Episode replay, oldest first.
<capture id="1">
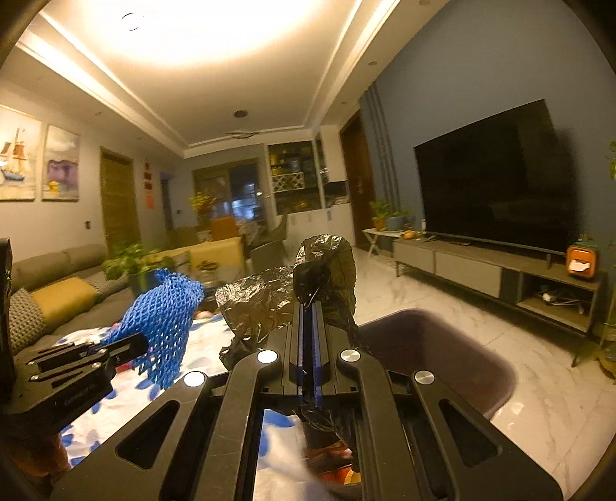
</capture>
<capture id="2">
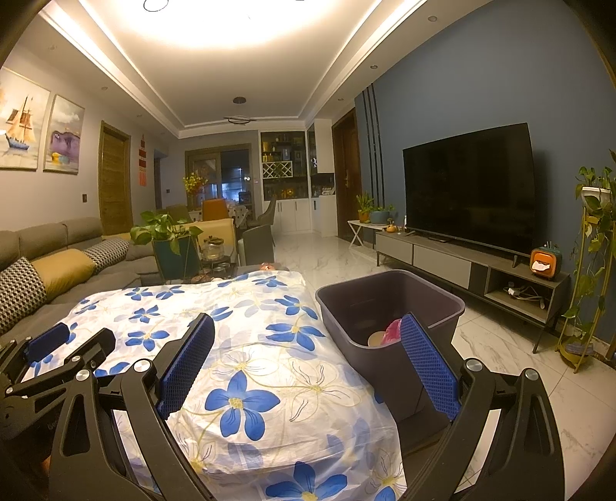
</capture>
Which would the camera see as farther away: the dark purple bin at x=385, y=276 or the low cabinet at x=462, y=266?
the low cabinet

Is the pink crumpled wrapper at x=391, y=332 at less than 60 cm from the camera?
yes

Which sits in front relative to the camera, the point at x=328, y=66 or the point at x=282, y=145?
the point at x=328, y=66

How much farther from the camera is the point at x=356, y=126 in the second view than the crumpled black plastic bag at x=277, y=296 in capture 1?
323 cm

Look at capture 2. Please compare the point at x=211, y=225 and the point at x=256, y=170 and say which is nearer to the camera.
the point at x=211, y=225

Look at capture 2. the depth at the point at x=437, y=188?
181 cm

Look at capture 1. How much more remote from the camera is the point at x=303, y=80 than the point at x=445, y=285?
90 cm

